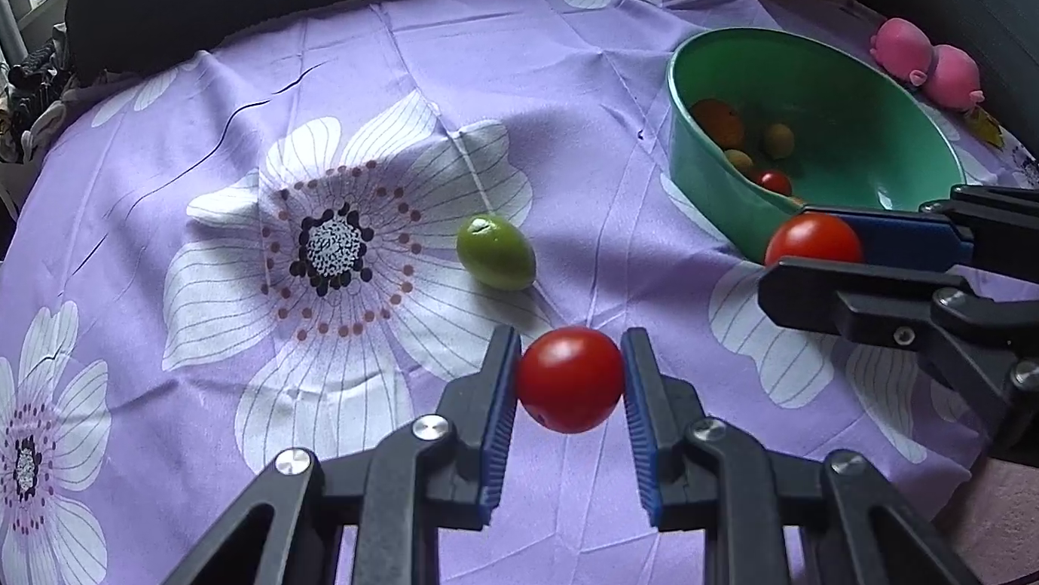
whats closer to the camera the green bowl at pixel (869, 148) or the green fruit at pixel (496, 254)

The green fruit

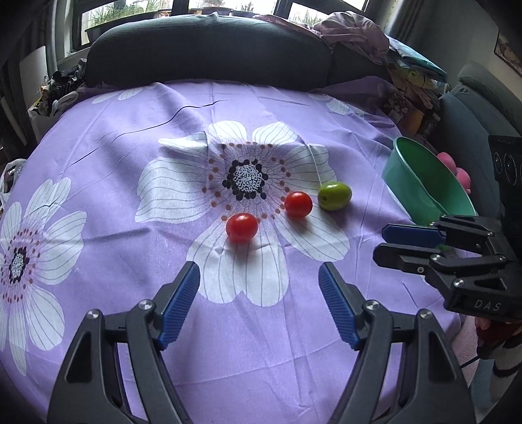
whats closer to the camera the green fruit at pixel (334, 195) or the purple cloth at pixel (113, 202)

The purple cloth

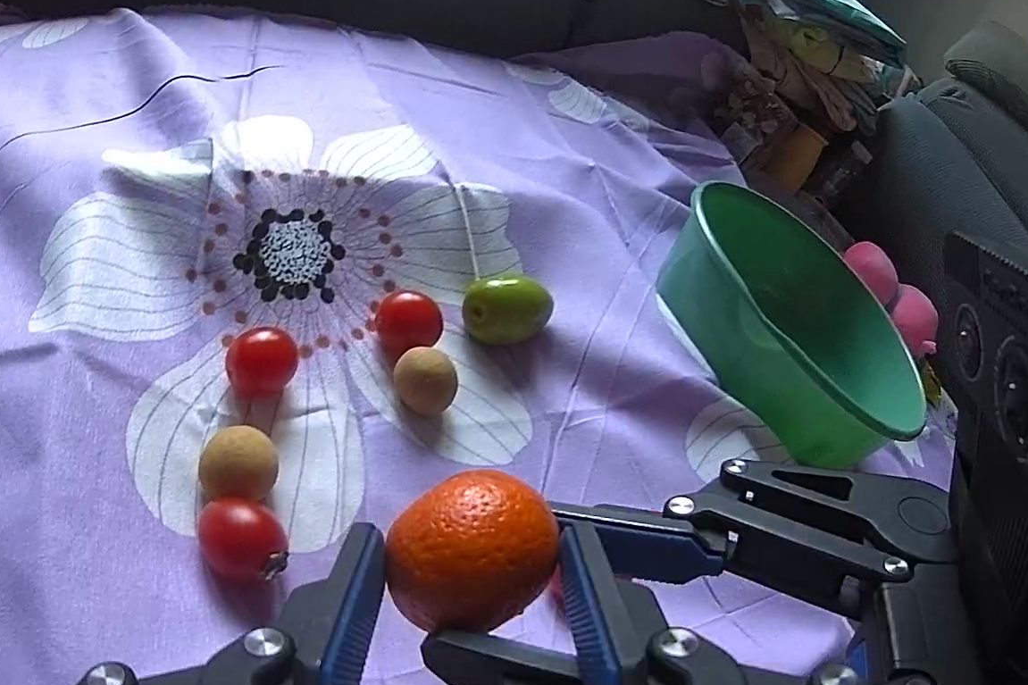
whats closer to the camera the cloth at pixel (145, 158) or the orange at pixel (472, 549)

The orange

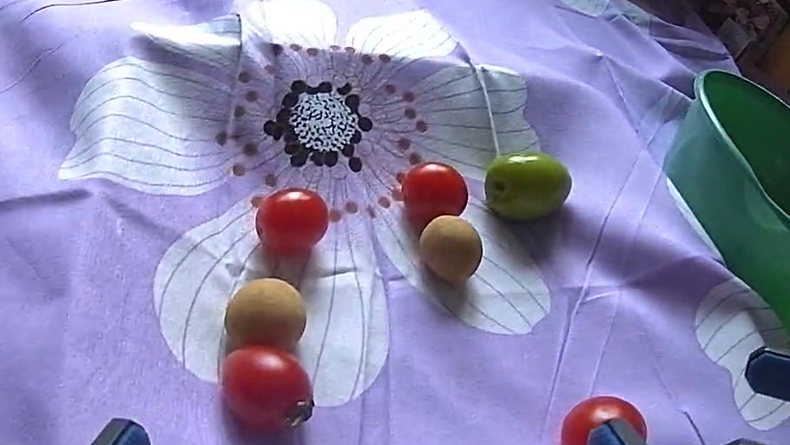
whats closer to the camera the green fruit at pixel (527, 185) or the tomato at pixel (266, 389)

The tomato

